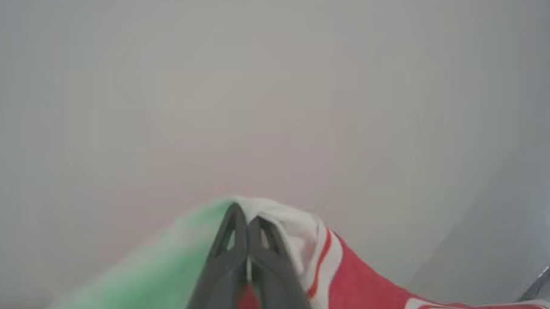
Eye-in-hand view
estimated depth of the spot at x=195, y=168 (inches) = 9.1
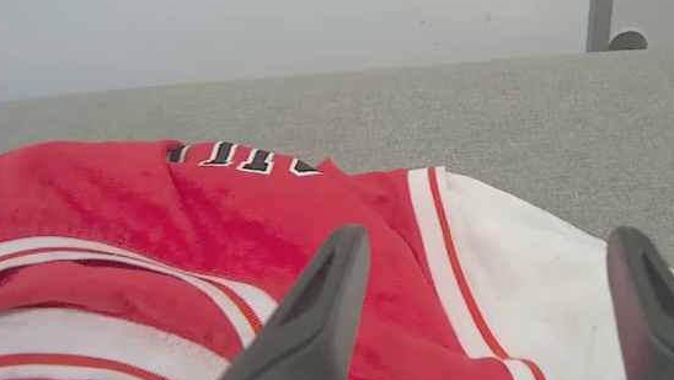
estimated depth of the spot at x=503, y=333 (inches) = 9.2
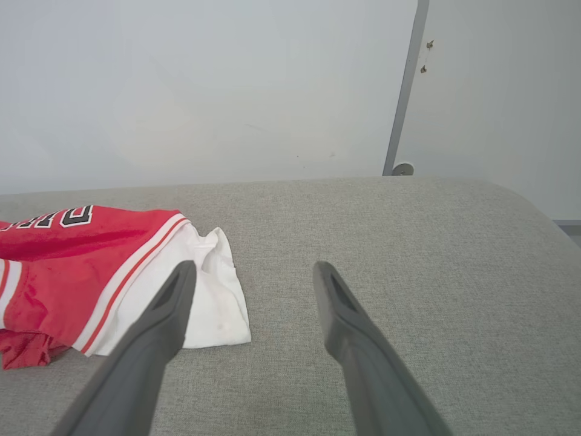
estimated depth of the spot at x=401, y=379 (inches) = 2.7
